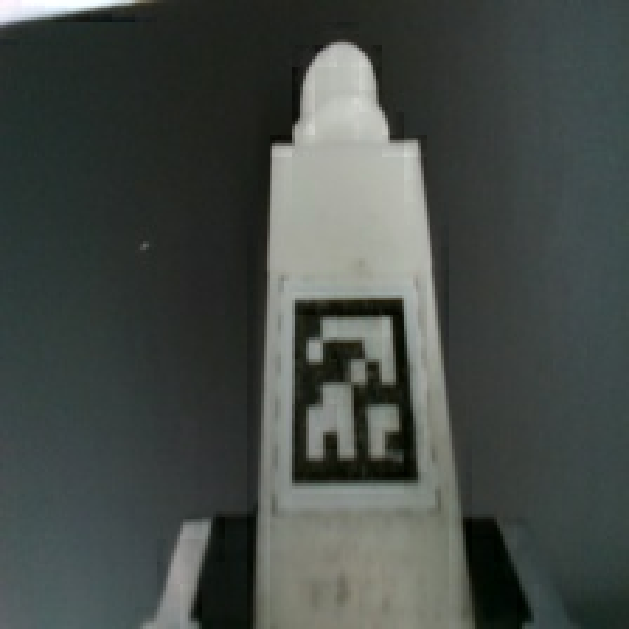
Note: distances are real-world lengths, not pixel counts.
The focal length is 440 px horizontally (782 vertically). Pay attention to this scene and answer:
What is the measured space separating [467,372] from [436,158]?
3.9cm

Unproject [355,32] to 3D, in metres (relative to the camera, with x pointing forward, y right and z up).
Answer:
(0.136, 0.011, 0.048)

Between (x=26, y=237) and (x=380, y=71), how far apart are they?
11.2 cm

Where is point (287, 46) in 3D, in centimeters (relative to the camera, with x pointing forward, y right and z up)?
(13.6, -1.0, 4.5)

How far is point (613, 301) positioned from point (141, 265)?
14.9 centimetres

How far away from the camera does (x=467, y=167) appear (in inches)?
5.47

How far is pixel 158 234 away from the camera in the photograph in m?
0.137

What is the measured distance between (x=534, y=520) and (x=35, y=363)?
160mm

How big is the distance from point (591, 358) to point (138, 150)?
14.6 cm

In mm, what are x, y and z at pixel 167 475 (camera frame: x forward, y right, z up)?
(140, -48, -30)

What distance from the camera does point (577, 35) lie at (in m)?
0.139

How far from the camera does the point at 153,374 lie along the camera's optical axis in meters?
0.138

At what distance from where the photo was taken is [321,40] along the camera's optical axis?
136 mm

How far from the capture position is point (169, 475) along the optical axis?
0.140 meters

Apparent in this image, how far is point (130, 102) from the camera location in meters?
0.135

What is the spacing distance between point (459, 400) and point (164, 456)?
0.094m

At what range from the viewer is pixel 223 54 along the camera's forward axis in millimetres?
135

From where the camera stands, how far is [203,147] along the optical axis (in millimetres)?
136
